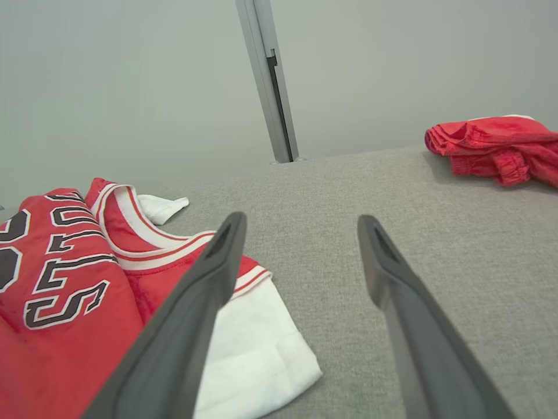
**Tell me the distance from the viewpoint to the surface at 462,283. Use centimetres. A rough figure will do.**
about 19cm

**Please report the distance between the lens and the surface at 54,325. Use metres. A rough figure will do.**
about 0.22m

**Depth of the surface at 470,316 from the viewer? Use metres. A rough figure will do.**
about 0.17m

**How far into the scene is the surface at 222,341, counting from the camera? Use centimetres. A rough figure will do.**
about 20cm

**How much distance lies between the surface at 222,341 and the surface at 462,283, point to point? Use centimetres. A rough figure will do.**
about 17cm

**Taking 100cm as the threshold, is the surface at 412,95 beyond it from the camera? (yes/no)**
no

